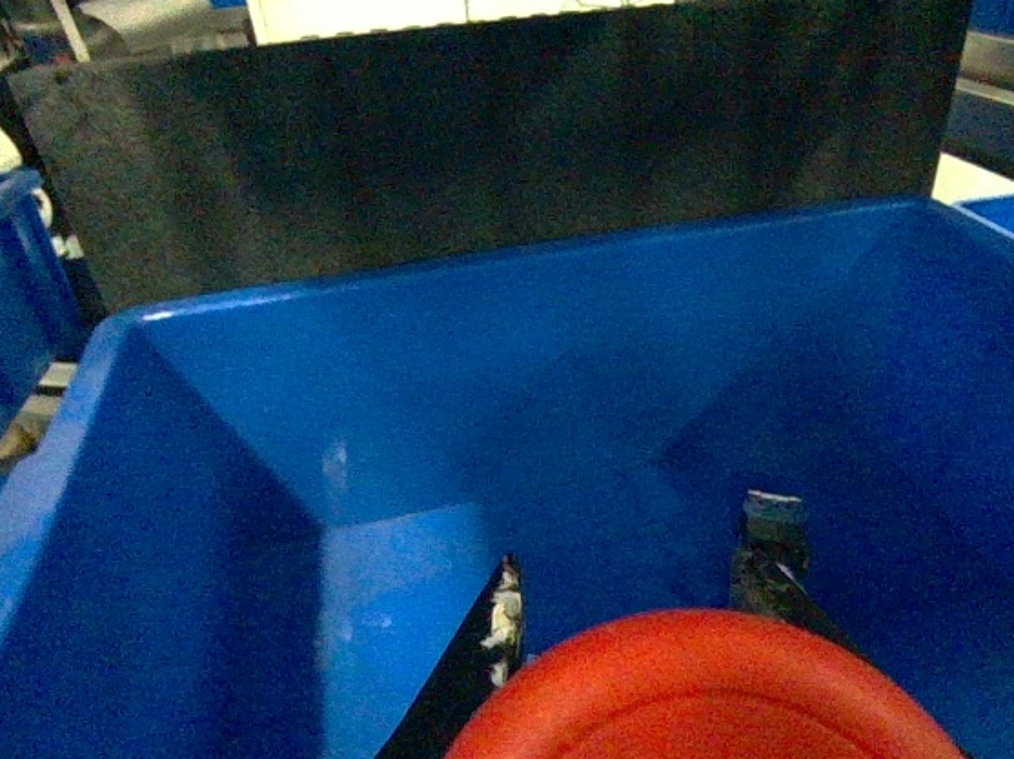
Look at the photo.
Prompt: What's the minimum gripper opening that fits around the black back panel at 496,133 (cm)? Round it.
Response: 11 cm or so.

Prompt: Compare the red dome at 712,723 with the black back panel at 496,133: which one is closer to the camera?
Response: That's the red dome.

